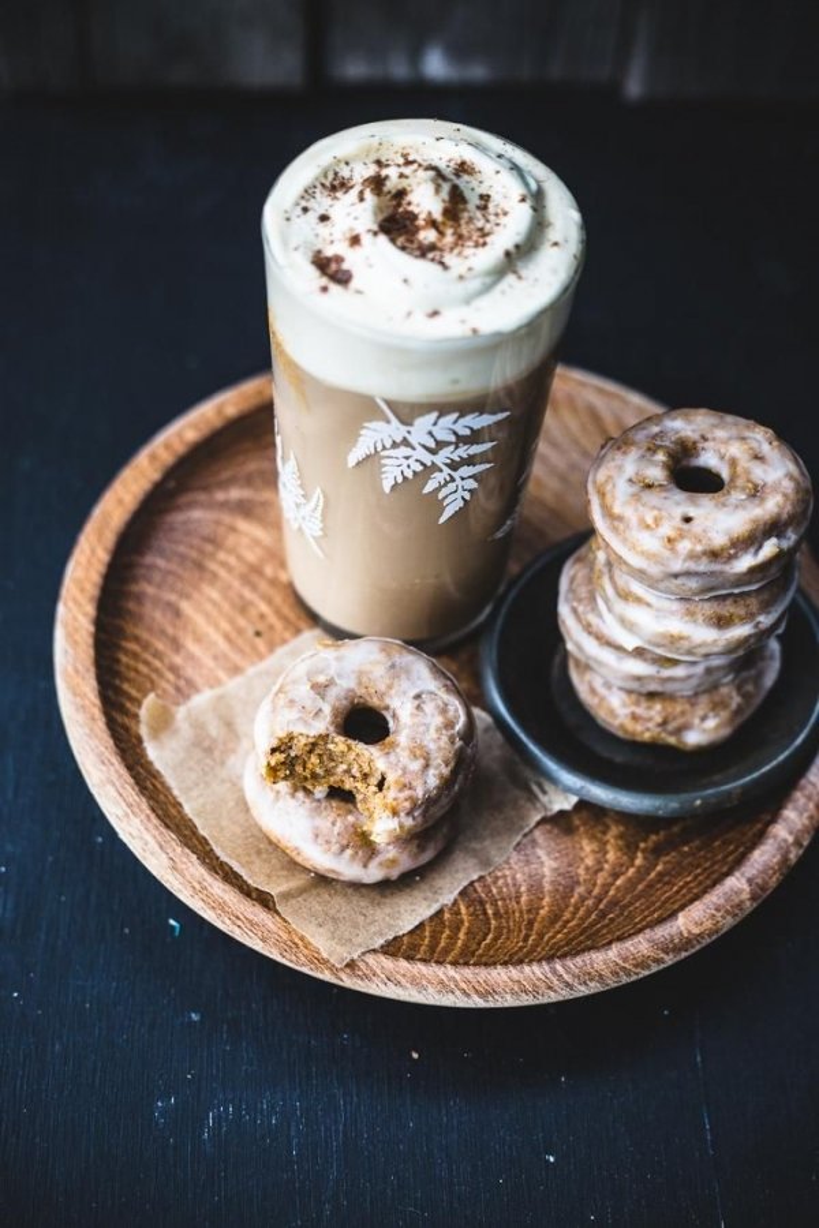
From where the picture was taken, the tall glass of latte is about 0.534 metres away.
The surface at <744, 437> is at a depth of 0.565 metres.
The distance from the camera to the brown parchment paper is 0.575 metres.
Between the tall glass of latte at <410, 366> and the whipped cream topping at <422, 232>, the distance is 0.036 metres.
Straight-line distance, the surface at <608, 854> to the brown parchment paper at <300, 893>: 0.094 metres.
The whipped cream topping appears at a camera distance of 0.534 metres.
